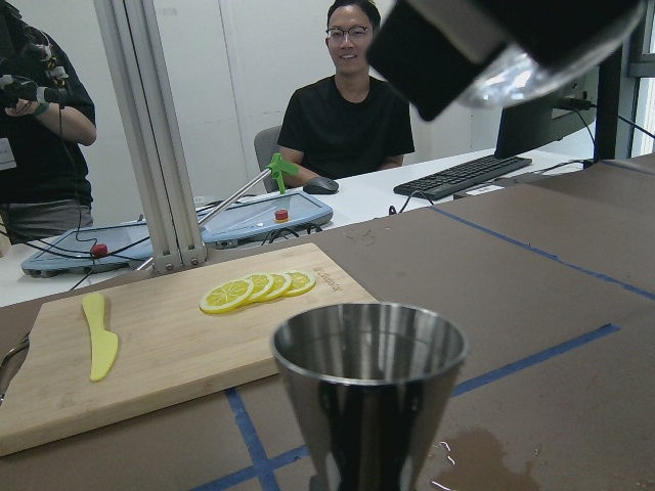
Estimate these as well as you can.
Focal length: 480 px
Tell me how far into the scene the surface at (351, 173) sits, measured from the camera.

175.6 centimeters

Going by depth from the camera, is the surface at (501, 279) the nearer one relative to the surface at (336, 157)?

Yes

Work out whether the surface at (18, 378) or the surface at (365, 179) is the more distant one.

The surface at (365, 179)

